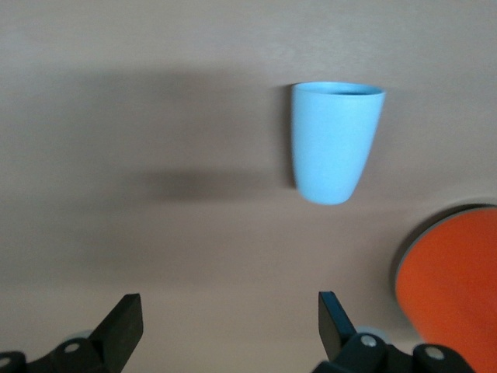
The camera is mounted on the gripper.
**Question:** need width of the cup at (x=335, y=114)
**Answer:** About 0.069 metres.

